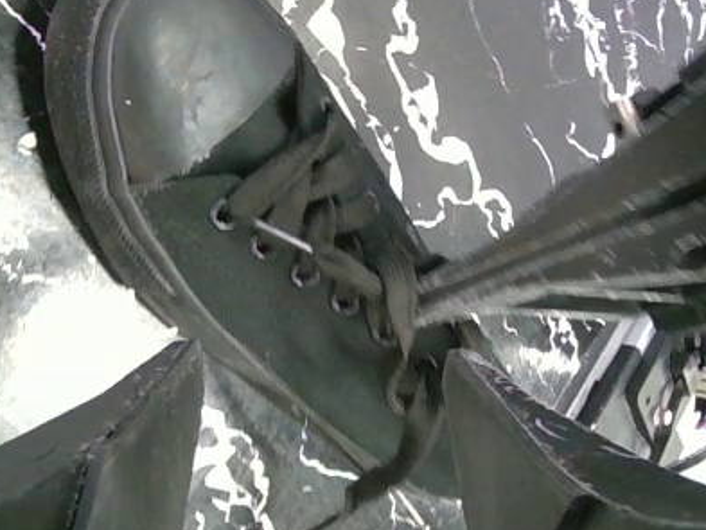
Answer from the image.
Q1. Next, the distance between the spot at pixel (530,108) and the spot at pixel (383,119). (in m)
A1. 0.107

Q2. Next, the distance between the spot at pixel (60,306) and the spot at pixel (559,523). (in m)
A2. 0.175

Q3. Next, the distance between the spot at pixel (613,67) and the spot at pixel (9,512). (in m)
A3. 0.421

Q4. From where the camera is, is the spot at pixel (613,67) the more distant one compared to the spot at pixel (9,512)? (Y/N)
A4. Y

